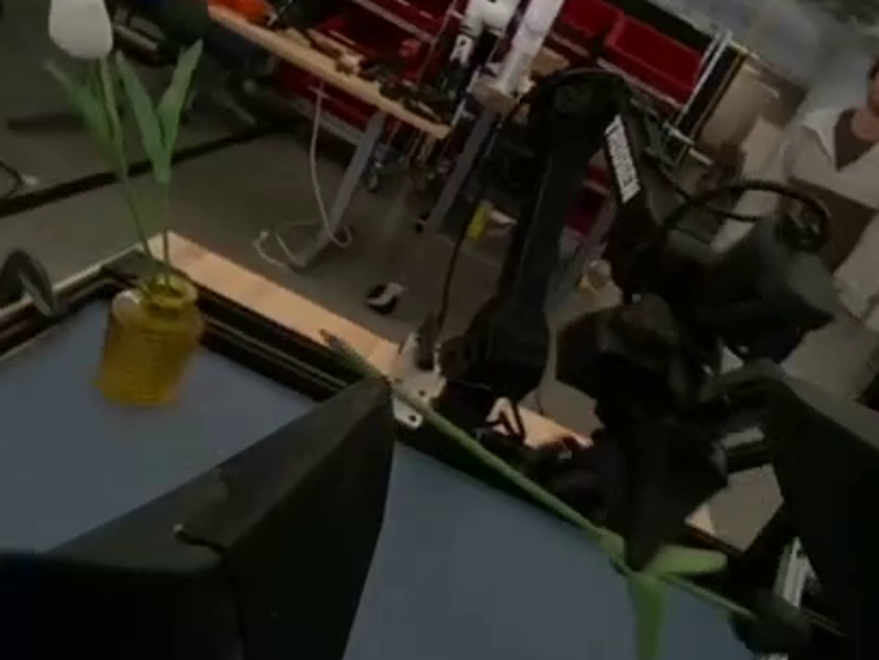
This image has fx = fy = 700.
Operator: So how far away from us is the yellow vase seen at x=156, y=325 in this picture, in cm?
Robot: 55.5 centimeters
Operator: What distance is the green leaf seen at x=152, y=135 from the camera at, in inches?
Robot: 21.7 inches
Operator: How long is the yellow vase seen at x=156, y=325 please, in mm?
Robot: 107 millimeters
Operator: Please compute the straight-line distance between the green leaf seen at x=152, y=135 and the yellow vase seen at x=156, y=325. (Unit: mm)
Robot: 151 millimeters
